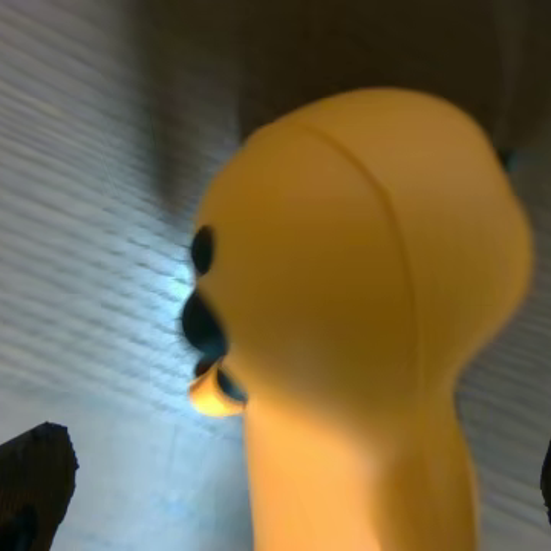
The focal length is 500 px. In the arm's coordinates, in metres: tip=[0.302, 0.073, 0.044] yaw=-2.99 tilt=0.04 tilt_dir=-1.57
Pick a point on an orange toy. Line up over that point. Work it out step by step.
Orange toy: pixel (363, 244)
Spot straight below the gripper: (296, 452)
Gap right in the picture ≈ 0.011 m
Gap up in the picture ≈ 0.044 m
Picture right, in the arm's axes = (cos(yaw), sin(yaw)) = (cos(-2.99), sin(-2.99)) = (-0.989, -0.151)
Picture up, in the arm's axes = (-sin(yaw), cos(yaw)) = (0.151, -0.989)
Move = gap right × picture right + gap up × picture up = 0.011 × (-0.989, -0.151) + 0.044 × (0.151, -0.989) = (-0.004, -0.045) m
Target = tip + move = (0.302, 0.073) + (-0.004, -0.045) = (0.298, 0.028) m
Distance to move = √((-0.004)² + (-0.045)²) = 0.045 m
Lined up before the move (within 0.02 m)? 0.045 ≥ 0.02, so no
